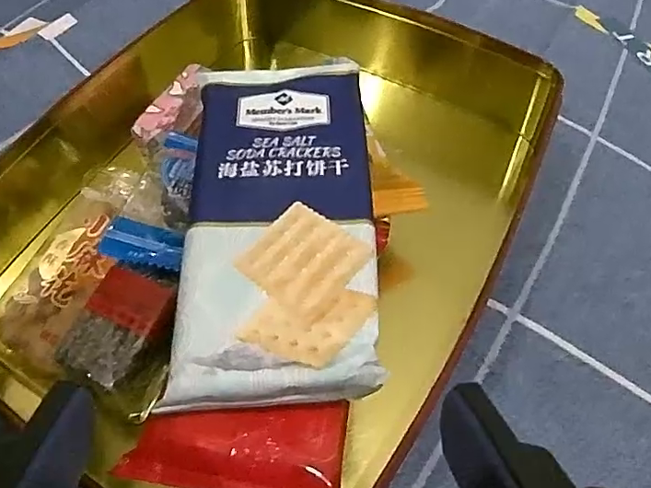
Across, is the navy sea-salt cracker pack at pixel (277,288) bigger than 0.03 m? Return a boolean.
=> true
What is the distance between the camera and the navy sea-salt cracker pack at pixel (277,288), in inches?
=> Close to 5.8 in.
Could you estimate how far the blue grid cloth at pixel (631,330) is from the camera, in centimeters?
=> Depth: 19.6 cm.
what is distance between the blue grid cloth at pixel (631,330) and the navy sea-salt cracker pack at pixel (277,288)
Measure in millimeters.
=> 157 mm or so.
